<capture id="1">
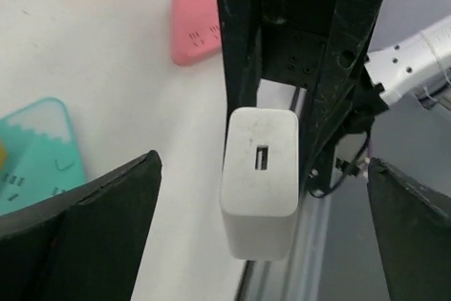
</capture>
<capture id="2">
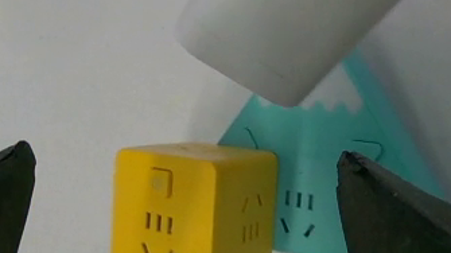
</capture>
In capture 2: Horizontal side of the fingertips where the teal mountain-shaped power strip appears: right
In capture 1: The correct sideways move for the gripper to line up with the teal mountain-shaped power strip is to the left.
